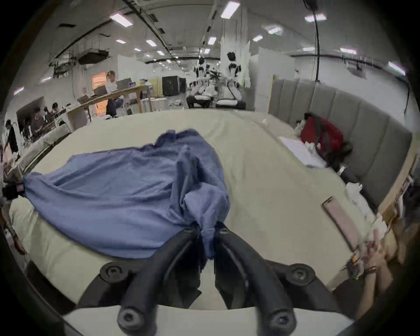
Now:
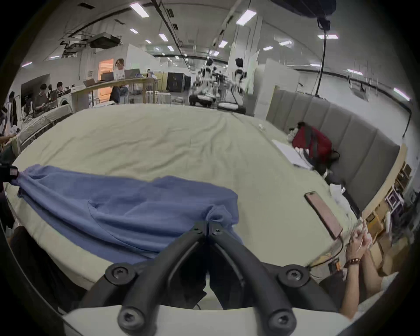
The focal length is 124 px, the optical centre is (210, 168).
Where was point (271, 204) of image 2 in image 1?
[286, 225]
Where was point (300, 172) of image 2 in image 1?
[315, 174]
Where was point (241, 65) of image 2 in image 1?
[233, 59]
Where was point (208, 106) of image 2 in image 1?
[206, 106]
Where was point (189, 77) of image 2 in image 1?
[184, 79]
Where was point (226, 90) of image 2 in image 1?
[222, 87]
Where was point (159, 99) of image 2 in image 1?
[157, 106]
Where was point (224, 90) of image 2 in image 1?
[221, 86]
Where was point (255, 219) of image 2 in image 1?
[269, 249]
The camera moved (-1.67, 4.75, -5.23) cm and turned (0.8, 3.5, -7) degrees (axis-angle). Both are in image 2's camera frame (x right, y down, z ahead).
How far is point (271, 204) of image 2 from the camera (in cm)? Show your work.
Match in image 1: (286, 225)
Lens distortion: too large to triangulate
Depth ~ 25.3 cm
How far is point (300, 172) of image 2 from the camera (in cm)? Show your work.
Match in image 1: (315, 174)
Lens distortion: too large to triangulate
Depth ~ 39.3 cm
